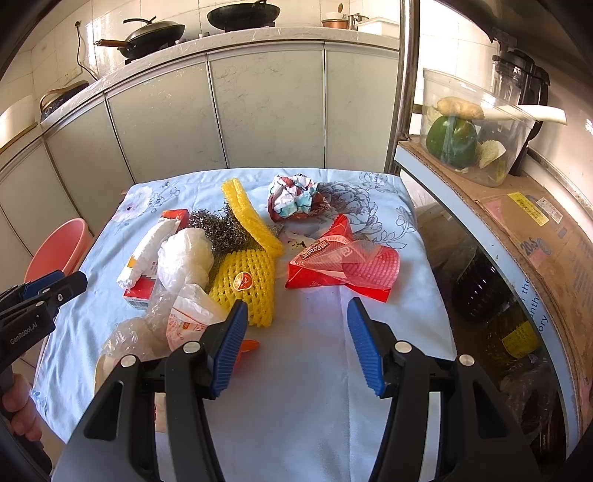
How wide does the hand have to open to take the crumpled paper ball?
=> About 61 mm.
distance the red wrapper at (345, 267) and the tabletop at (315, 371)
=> About 90 mm.
